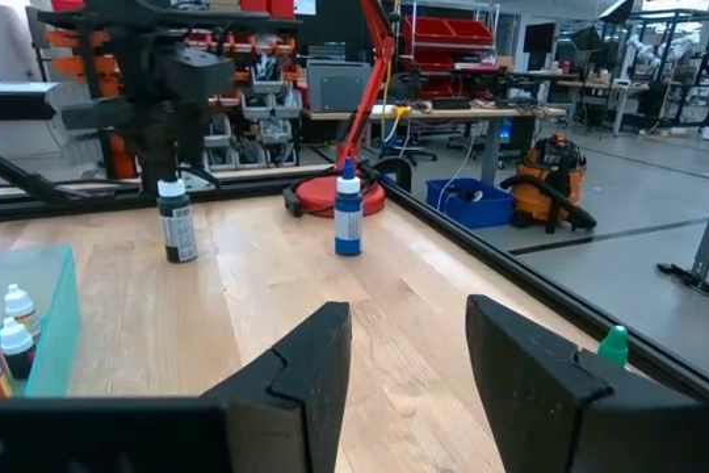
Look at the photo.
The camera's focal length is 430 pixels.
Query: If this photo were rotated 90 degrees counterclockwise, would the green cap seen at column 616, row 343 end up above or below the white cap seen at column 15, row 337?
Result: above
Query: If the image were flipped so that left becomes right, which side of the green cap seen at column 616, row 343 would the white cap seen at column 15, row 337 be on, right or left?
Result: right
Query: Which vertical rule-of-thirds line is the small bottle seen at column 175, row 202 nearer to: left or right?
Result: left
